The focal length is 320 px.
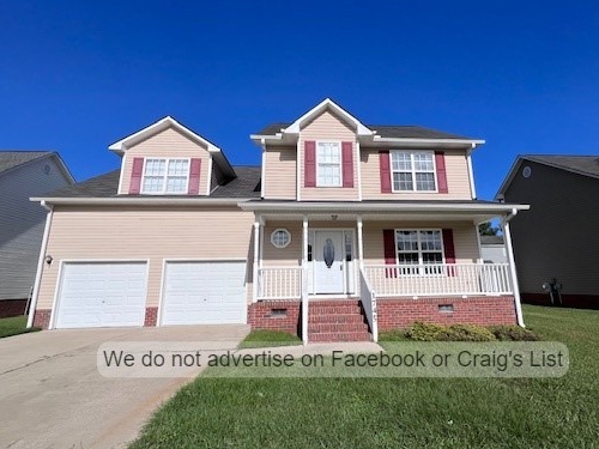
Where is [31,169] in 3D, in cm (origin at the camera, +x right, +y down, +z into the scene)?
(-1348, -285, 1765)

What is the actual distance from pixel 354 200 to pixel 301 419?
7.55 meters

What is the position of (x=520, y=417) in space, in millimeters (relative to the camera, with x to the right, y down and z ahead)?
(2340, 2032, 3117)

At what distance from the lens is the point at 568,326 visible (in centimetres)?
798

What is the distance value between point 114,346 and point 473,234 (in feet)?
35.3

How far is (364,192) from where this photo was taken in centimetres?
1088

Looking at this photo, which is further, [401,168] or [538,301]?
[538,301]

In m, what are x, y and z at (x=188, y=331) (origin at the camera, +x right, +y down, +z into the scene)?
(-3.13, 3.08, 9.61)

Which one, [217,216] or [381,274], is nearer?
[381,274]

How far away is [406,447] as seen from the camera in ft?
9.02

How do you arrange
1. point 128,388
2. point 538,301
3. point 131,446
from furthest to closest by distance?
point 538,301
point 128,388
point 131,446

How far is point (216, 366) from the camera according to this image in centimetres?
558

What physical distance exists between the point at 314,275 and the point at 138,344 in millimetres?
4852

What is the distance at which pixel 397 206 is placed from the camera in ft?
29.3

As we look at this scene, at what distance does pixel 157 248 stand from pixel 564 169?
17937mm

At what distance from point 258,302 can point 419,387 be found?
546 centimetres

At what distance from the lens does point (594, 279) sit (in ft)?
40.1

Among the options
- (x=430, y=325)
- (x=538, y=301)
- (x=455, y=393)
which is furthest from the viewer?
(x=538, y=301)

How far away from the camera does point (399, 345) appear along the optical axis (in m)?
6.65

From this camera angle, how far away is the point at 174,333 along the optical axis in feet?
30.4

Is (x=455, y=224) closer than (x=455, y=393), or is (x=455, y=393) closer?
(x=455, y=393)

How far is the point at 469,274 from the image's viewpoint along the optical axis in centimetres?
906

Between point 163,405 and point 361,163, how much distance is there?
9.33 metres
